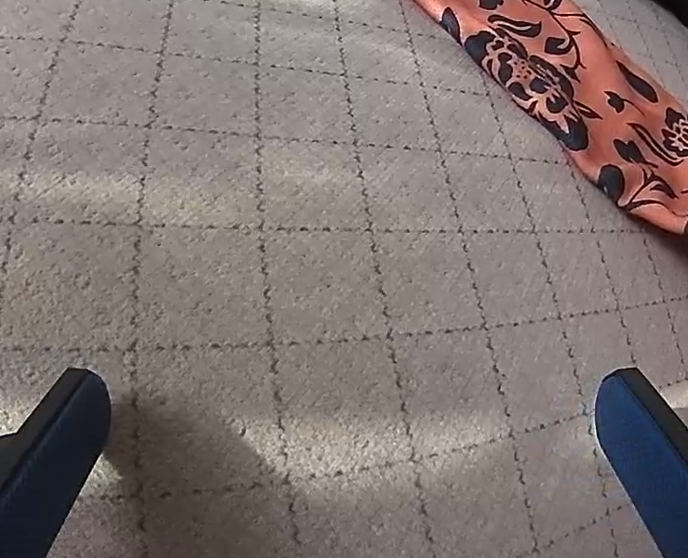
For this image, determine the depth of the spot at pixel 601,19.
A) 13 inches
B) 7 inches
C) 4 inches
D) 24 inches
A) 13 inches
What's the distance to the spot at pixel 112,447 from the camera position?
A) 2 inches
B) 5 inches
B) 5 inches
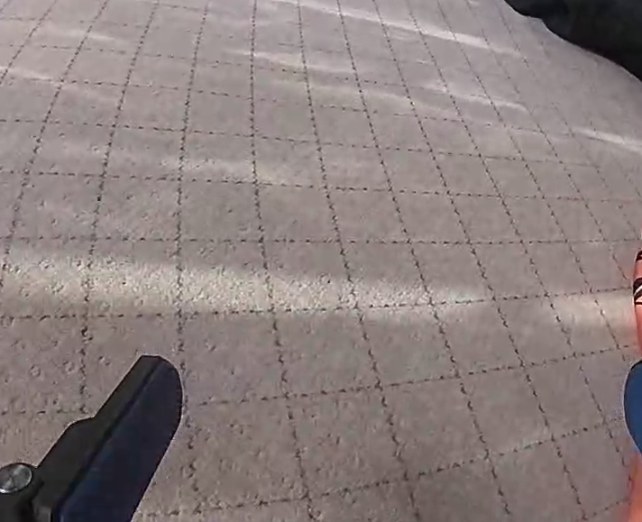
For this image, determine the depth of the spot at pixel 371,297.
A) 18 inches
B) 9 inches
B) 9 inches
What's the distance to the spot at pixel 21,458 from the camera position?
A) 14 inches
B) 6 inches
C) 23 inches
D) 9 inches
B) 6 inches
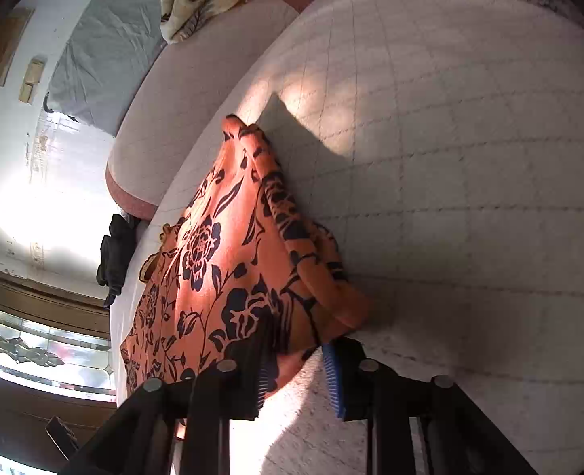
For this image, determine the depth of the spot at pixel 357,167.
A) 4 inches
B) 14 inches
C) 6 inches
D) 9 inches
C) 6 inches
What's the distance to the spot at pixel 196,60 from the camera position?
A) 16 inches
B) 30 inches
A) 16 inches
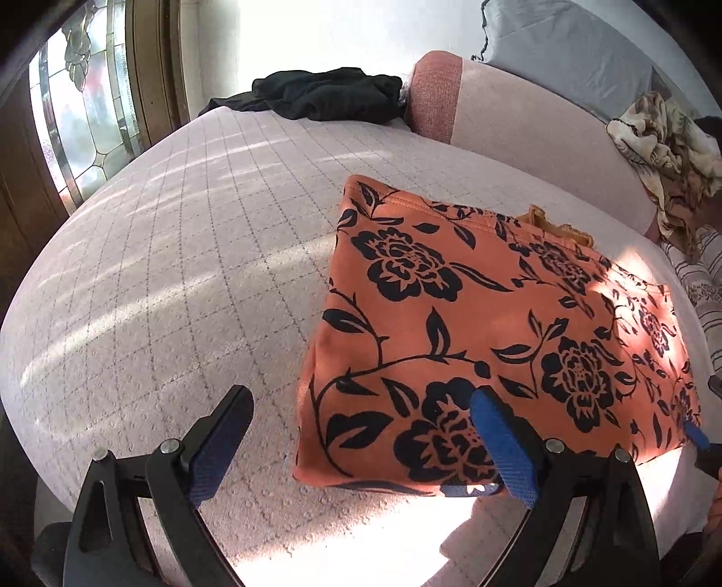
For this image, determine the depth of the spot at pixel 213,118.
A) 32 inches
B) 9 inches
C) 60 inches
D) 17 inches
D) 17 inches
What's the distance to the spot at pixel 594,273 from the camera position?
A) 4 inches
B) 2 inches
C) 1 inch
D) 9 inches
D) 9 inches
